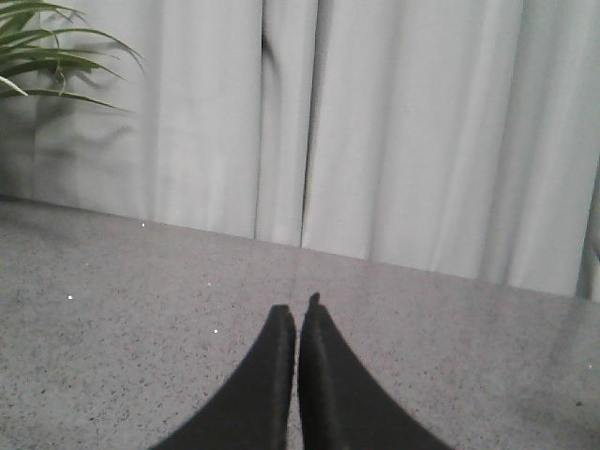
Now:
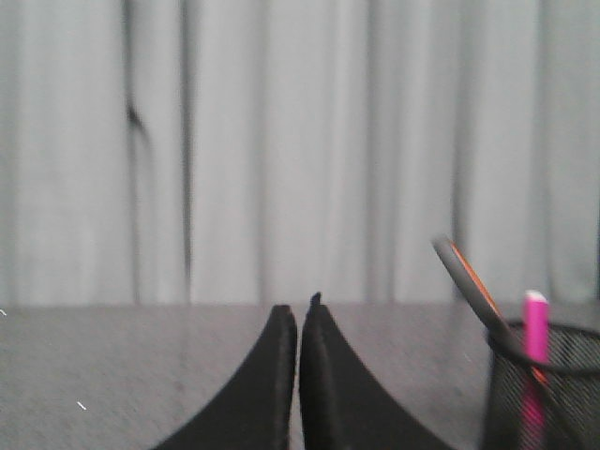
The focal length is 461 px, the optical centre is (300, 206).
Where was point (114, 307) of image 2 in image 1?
[234, 236]
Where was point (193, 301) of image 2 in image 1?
[305, 244]
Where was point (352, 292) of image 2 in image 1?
[465, 267]
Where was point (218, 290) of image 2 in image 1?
[330, 239]
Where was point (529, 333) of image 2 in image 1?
out of view
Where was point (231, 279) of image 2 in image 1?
[343, 231]
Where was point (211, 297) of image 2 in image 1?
[322, 244]
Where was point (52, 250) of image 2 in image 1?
[186, 174]
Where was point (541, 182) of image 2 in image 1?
out of view
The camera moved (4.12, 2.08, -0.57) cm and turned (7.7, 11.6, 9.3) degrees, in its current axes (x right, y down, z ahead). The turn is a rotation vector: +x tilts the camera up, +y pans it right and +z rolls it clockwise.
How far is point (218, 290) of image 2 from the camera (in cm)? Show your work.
Same point in image 1: (330, 239)
Lens distortion: small
Without the rotation = (330, 239) rotated by (-7.7, -11.6, -9.3) degrees = (246, 305)
Disparity in x = 246 - 218 = 28 px
Pixels from centre = 246 - 300 = -54 px
Depth = (focal length * move right - pixels from centre * move ahead) / disparity = (461 * 4.12 - (-54) * (-0.57)) / 28 = (1899.32 - 30.78) / 28 = 1868.54 / 28 = 66.7 cm
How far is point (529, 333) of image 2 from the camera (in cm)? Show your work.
Same point in image 1: out of view, so can't triangulate
Depth ~ 34.5 cm
